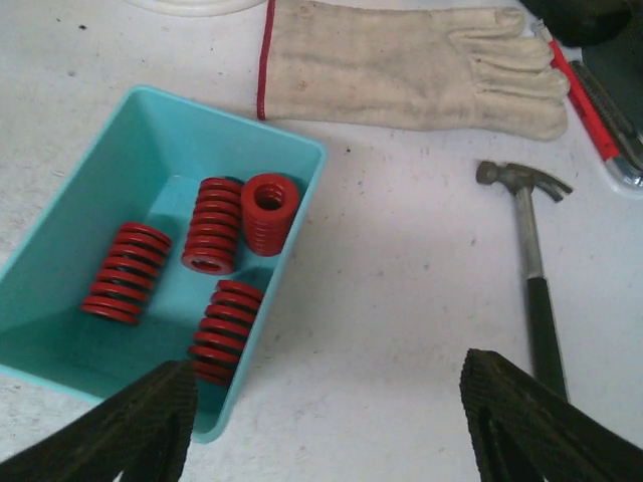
Measured along its longest side, the spring at 137,255 is about 0.052 m.
Comparing how far the glove and the teal bin are from the camera, the nearer is the teal bin.
The spring at 137,255 is approximately 0.027 m in width.
